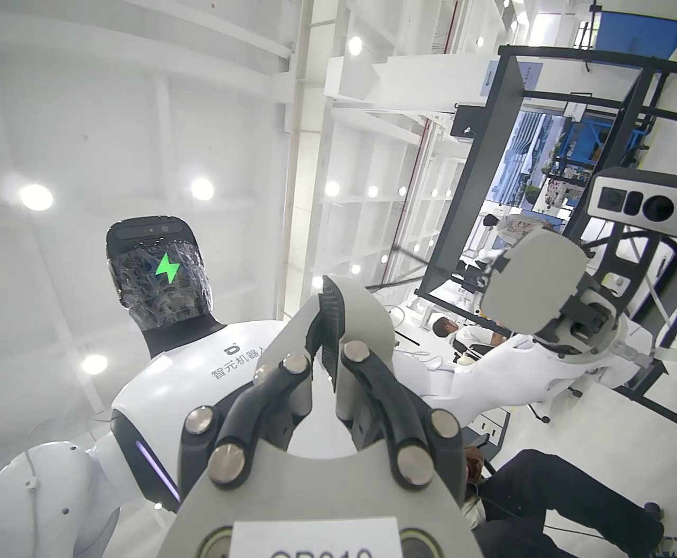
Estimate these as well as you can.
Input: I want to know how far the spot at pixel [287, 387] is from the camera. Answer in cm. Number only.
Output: 8.2
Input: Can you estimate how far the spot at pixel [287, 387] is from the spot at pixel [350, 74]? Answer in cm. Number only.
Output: 324.4
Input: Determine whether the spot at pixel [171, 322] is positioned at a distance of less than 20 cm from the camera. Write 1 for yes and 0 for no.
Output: 0
